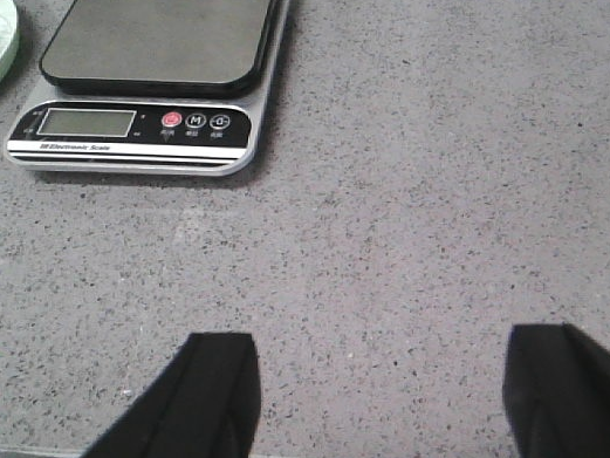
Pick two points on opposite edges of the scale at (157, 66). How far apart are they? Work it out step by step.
Actual size ≈ 14.3 cm
Edges: (41, 59), (275, 67)
Size in pixels = √((275 - 41)² + (67 - 59)²) = 234 px
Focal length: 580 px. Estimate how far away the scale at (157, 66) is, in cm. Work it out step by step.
Distance = focal length × actual size / size in pixels = 580 × 14.3 / 234 = 35.4 cm
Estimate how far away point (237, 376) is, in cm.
9.3
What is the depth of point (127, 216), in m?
0.334
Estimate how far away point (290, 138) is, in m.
0.368
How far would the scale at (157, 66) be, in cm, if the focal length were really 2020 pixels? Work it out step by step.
Distance = focal length × actual size / size in pixels = 2020 × 14.3 / 234 = 123.4 cm
